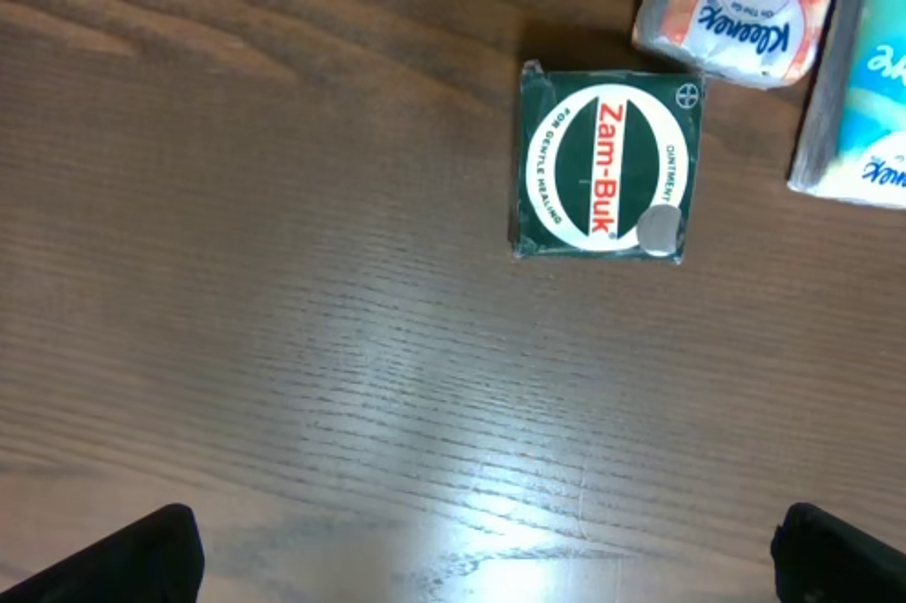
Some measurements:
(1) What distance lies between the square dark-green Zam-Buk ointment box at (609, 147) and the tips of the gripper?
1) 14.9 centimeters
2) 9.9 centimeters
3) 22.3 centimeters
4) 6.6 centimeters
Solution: 1
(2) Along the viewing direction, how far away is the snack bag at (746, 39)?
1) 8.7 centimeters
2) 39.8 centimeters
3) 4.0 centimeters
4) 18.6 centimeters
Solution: 4
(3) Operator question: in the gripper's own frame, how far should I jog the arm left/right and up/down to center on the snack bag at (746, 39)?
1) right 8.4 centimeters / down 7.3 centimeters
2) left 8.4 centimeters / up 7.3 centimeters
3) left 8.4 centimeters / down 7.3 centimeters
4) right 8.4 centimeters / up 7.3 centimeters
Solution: 4
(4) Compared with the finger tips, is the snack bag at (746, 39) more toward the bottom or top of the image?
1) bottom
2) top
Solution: 2
